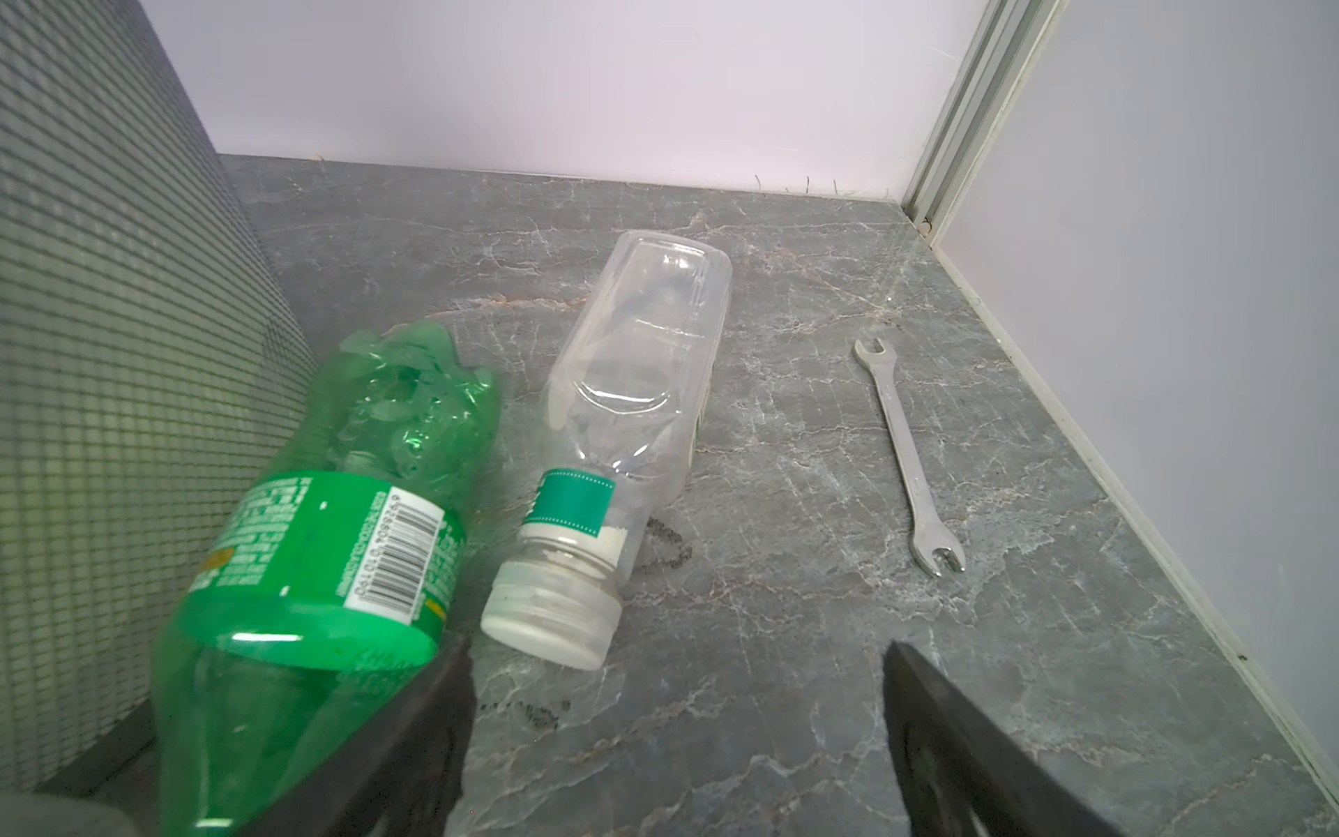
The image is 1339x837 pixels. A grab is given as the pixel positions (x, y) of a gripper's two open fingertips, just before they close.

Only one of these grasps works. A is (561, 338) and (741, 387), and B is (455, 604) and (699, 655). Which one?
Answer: A

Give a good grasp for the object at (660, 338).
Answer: [[540, 404], [718, 449]]

